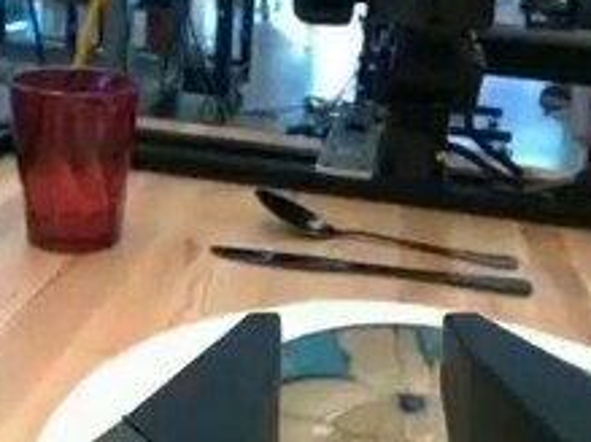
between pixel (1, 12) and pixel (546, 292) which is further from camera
pixel (1, 12)
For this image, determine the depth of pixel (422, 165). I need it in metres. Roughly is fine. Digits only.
0.75
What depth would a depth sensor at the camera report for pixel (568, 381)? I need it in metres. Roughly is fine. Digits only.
0.08
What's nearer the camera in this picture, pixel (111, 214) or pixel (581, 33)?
pixel (111, 214)
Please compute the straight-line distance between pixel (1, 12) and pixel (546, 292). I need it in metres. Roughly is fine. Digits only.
3.28
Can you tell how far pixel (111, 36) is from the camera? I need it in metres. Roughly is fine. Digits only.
1.14
